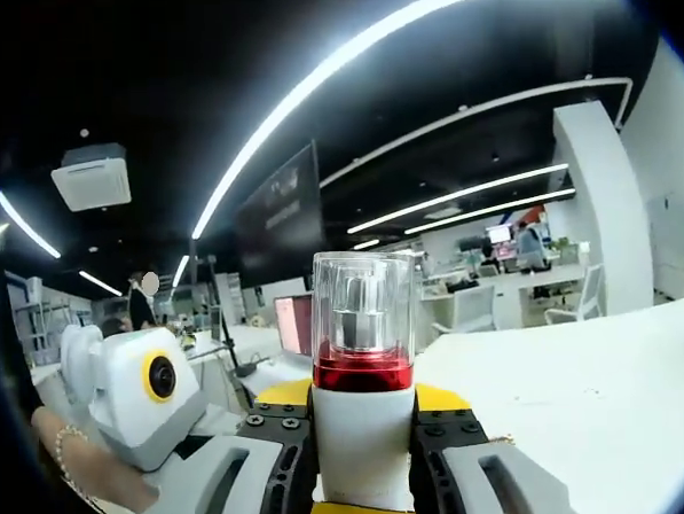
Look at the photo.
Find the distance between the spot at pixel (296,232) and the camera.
Estimated at 66.1 centimeters.
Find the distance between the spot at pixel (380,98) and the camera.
Estimated at 216.2 centimeters.
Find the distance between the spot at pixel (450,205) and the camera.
Estimated at 518.4 centimeters.
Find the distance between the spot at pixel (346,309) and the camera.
Estimated at 7.8 centimeters.
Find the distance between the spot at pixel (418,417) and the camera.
Estimated at 7.0 centimeters.
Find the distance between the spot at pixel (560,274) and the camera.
Estimated at 179.7 centimeters.
